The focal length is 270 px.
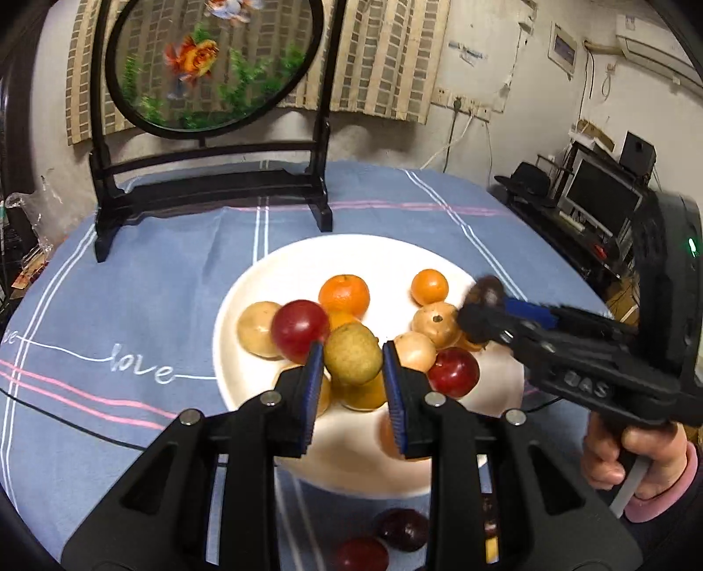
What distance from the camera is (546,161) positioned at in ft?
3.426

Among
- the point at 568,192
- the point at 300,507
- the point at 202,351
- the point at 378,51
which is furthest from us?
the point at 568,192

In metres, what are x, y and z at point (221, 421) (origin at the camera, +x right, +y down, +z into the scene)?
(-0.040, 0.044, 0.068)

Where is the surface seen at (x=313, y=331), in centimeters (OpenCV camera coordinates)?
(-2.3, 3.2, 15.9)

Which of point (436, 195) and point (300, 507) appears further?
point (436, 195)

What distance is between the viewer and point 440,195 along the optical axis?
19.02 inches

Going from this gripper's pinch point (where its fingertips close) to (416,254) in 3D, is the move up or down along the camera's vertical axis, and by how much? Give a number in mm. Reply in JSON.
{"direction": "up", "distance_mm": 62}

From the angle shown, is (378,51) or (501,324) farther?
(378,51)

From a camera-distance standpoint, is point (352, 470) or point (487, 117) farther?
point (487, 117)

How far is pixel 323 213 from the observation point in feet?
1.178

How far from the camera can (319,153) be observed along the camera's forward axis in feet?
1.167

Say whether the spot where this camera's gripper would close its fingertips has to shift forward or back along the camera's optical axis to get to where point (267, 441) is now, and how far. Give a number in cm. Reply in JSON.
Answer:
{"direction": "back", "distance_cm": 7.1}

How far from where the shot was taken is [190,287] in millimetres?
238

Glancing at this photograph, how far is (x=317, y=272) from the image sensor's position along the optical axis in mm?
269

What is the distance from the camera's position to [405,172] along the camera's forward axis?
553 millimetres

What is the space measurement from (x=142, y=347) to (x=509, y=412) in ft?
0.834

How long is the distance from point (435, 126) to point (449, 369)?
110.6 centimetres

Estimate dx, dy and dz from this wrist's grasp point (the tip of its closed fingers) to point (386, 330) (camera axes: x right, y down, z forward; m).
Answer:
(0.032, 0.011, 0.108)

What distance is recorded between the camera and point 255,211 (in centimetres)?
38.3

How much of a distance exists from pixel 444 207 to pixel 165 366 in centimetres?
46.2

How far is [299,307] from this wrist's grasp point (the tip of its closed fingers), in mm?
48

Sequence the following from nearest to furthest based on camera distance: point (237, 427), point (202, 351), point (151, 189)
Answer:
point (237, 427)
point (202, 351)
point (151, 189)

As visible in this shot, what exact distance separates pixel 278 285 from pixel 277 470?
159 mm

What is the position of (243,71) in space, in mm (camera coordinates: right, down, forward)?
(-139, -266, 250)

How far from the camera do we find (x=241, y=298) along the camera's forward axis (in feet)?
0.688

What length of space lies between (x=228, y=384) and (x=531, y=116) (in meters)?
1.578

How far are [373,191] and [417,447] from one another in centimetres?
44.6
